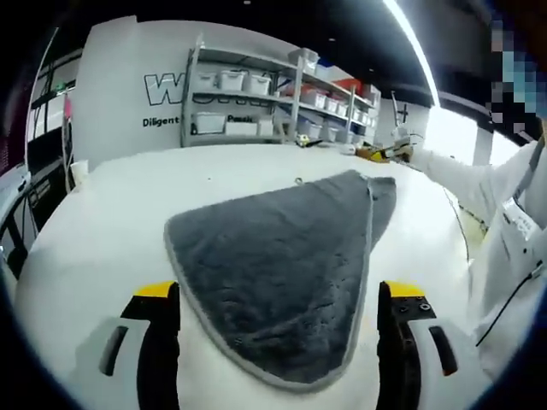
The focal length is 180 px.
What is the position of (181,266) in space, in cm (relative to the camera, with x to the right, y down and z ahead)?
(-10.8, 6.9, 17.7)

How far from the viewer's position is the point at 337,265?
0.683ft

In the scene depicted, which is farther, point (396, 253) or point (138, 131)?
point (138, 131)

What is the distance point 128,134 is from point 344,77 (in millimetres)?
4747

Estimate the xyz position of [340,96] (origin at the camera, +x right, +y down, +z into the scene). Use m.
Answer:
(1.498, -2.551, 3.514)

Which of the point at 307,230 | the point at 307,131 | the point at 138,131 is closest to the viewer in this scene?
the point at 307,230

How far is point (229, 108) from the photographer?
7.994 ft

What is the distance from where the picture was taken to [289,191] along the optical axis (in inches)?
16.29

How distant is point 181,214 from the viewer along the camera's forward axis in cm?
27.4

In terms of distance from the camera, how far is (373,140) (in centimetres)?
453.9

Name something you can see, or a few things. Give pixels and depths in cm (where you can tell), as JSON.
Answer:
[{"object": "white sleeve", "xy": [466, 175]}, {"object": "dark grey towel", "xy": [273, 256], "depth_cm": 21.4}, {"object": "white table", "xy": [102, 222]}]

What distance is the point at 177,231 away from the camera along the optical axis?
0.757ft

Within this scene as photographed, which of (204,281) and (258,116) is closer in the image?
(204,281)

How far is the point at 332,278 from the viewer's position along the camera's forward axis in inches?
7.38

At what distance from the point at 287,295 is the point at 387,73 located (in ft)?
16.945

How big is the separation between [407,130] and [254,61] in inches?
92.44

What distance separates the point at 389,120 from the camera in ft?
15.607

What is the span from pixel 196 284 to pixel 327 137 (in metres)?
3.535
